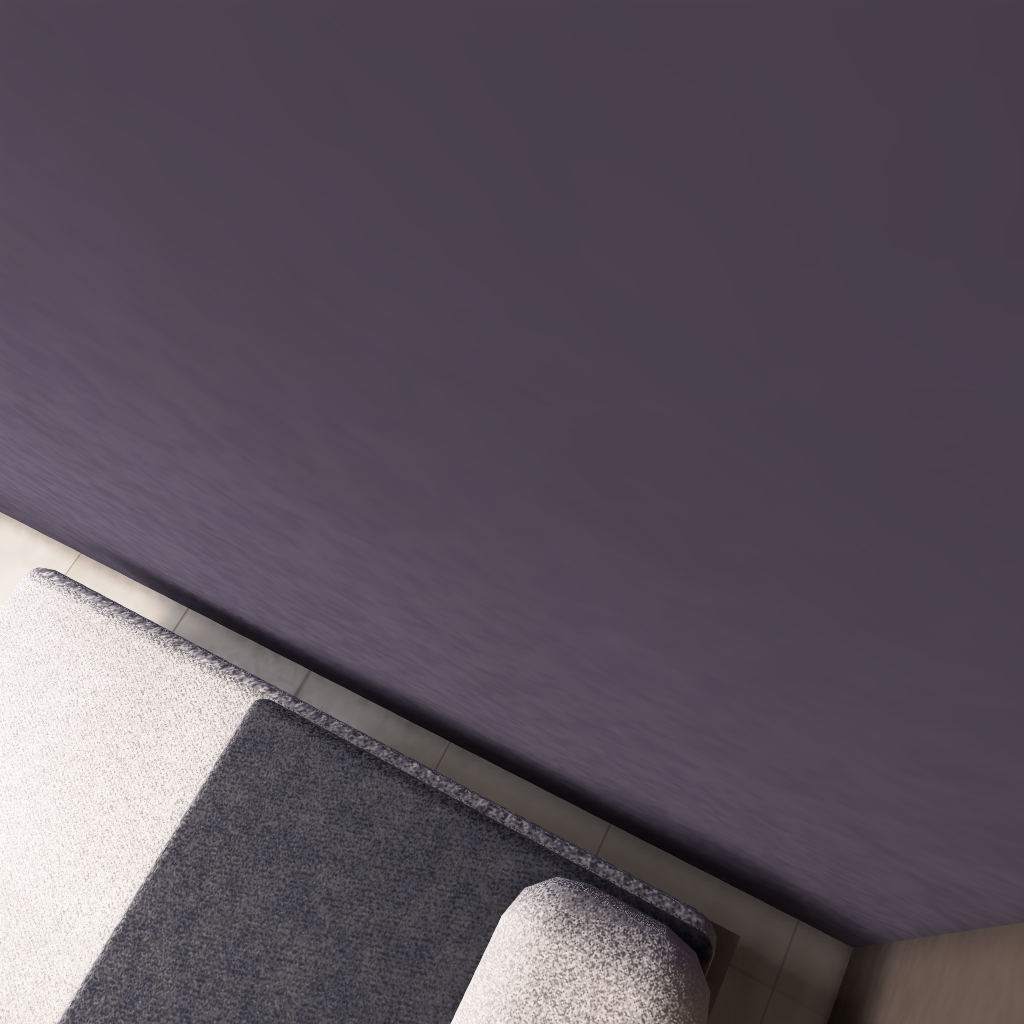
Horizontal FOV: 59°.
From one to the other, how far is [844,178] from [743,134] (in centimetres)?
2.6

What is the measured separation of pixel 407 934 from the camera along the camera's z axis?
5.064 feet

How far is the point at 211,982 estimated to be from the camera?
61.88 inches

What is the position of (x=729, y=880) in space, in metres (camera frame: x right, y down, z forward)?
(0.467, 0.791, 1.955)

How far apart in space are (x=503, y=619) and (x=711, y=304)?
0.549 meters

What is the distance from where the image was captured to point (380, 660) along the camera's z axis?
1.507 m

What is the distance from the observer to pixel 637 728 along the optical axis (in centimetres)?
94.7

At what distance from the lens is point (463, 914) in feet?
5.052

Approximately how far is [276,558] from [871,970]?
4.232ft

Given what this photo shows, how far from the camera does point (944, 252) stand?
0.221 meters

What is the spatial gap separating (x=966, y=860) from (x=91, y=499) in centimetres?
132.0

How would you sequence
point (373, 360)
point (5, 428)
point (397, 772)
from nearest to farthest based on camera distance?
point (373, 360), point (5, 428), point (397, 772)

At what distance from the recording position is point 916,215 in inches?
8.50

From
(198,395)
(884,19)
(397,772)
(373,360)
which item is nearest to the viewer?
(884,19)

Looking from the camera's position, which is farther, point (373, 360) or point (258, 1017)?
point (258, 1017)

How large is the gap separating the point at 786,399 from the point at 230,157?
0.731 ft

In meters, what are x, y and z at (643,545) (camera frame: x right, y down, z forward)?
(0.070, 0.018, 0.486)

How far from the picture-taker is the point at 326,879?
161.0cm

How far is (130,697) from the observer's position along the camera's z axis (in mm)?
1915

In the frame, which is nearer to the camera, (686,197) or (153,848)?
(686,197)

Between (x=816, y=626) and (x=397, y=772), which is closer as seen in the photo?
(x=816, y=626)

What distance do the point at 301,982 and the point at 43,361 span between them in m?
1.199

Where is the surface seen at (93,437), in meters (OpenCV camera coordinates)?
(-0.453, -0.081, 0.985)
